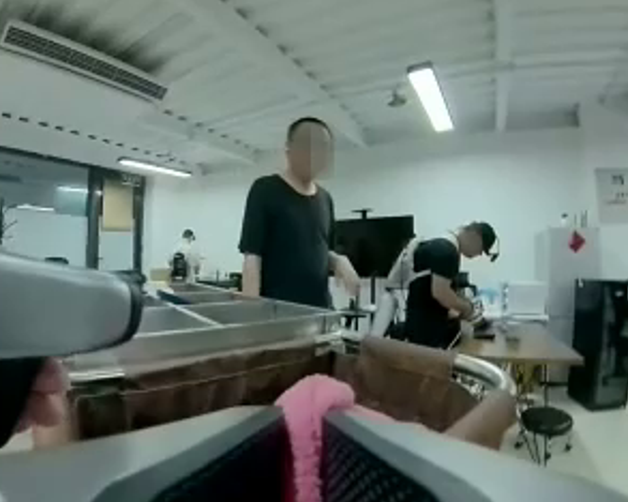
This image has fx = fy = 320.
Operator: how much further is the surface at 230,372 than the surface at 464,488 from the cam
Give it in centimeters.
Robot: It's 38.6 cm farther away.
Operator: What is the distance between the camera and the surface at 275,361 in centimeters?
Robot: The camera is 52.7 cm from the surface at 275,361.
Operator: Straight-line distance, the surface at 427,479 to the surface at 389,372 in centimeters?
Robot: About 49.8 cm apart.
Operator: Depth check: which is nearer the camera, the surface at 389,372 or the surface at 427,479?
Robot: The surface at 427,479 is closer.
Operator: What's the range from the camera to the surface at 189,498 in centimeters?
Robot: The surface at 189,498 sits about 8.4 cm away.
